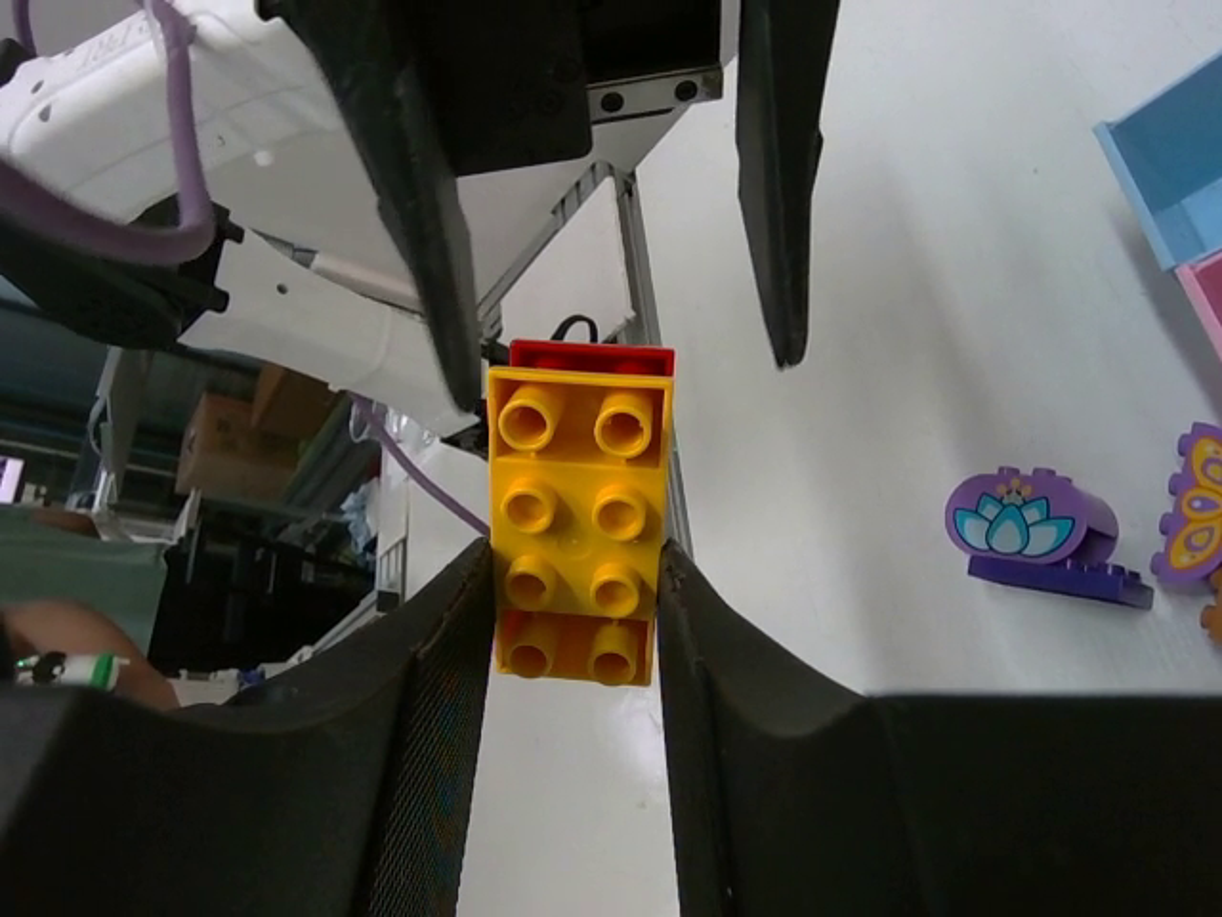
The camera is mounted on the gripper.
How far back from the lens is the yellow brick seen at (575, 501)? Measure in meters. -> 0.132 m
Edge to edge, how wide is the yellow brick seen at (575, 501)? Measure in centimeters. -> 3.1 cm
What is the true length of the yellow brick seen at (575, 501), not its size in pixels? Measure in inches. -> 2.5 in
